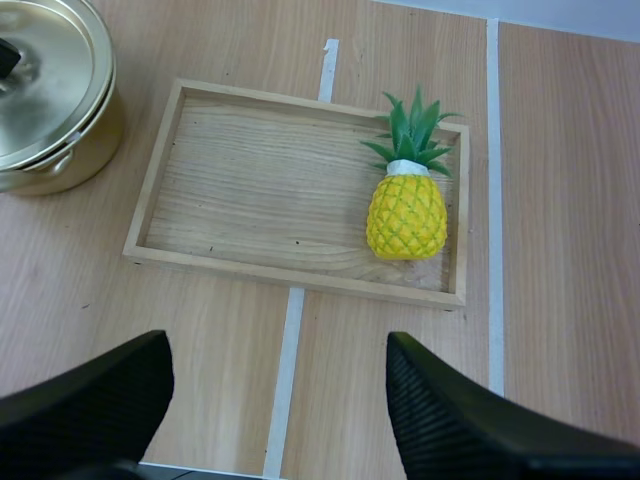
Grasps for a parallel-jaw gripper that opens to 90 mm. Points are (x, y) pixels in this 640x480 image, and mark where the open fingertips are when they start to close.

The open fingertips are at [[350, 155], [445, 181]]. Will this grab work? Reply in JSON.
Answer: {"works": true}

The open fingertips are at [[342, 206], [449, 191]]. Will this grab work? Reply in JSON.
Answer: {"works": true}

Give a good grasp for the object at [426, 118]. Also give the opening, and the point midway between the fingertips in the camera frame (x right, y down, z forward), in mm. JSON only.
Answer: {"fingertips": [[357, 184], [449, 181]], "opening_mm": 73, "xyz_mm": [63, -47, 298]}

